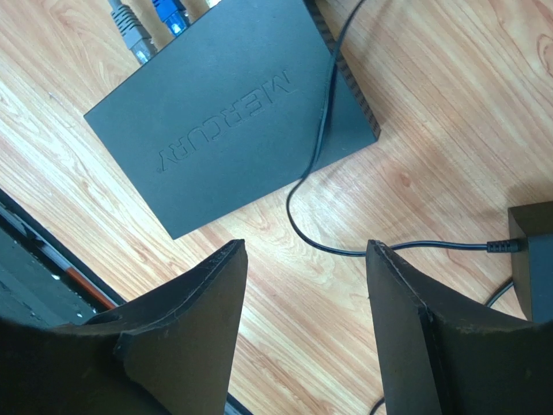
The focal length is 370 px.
If the gripper must move toward the grey plug at column 128, row 19, should it shift right or left in the camera image? Format: JSON
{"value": "left"}
If the gripper drifted off the grey plug at column 128, row 19 and ended up over the switch at column 228, row 112, which way did it drift, left or right? Format: JSON
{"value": "right"}
